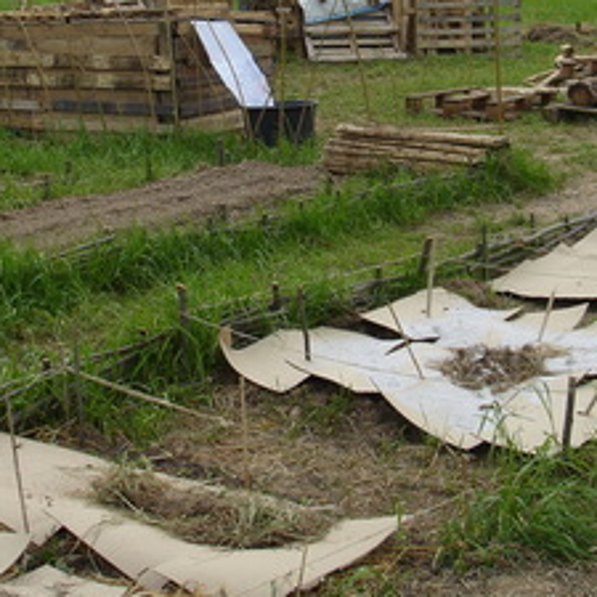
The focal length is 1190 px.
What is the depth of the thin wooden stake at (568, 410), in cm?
455.5
